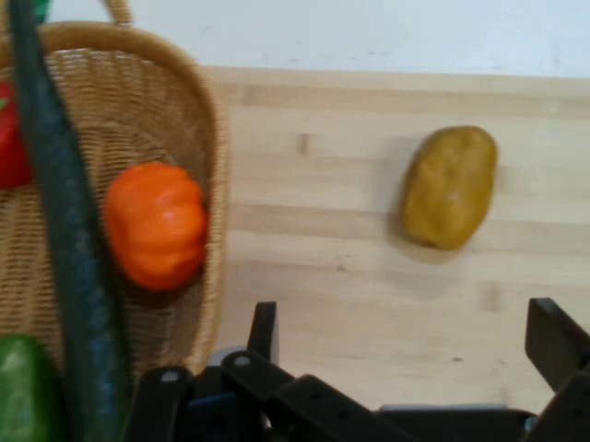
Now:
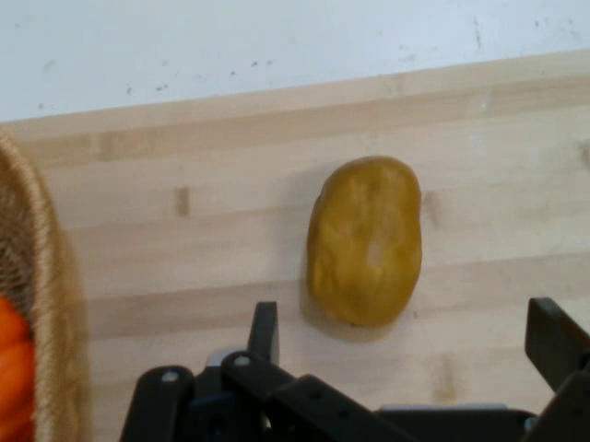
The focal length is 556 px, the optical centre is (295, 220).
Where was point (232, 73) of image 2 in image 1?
[352, 57]
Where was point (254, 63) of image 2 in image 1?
[371, 52]
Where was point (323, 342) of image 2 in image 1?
[400, 258]
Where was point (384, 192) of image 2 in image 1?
[471, 149]
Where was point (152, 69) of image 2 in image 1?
[288, 45]
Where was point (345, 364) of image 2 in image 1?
[415, 276]
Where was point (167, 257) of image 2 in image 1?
[287, 181]
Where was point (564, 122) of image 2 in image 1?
out of view
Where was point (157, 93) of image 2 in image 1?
[289, 63]
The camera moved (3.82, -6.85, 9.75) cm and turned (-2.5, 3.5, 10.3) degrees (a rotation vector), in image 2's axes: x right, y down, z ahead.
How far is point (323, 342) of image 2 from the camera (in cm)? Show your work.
Same point in image 1: (400, 258)
Lens distortion: small
Without the rotation = (400, 258) rotated by (2.5, -3.5, -10.3) degrees = (368, 217)
Disparity in y = 217 - 342 = -125 px
Pixels from centre = 217 - 220 = -3 px
Depth = (focal length · move down - pixels from centre · move ahead) / disparity = (556 · (-6.85) - (-3) · 9.75) / (-125) = (-3808.6 - (-29.25)) / (-125) = -3779.35 / (-125) = 30.2 cm
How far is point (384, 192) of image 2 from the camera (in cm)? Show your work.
Same point in image 1: (471, 149)
Lens distortion: small
Without the rotation = (471, 149) rotated by (2.5, -3.5, -10.3) degrees = (418, 99)
Disparity in y = 99 - 192 = -93 px
Pixels from centre = 99 - 220 = -121 px
Depth = (focal length · move down - pixels from centre · move ahead) / disparity = (556 · (-6.85) - (-121) · 9.75) / (-93) = (-3808.6 - (-1179.75)) / (-93) = -2628.85 / (-93) = 28.3 cm
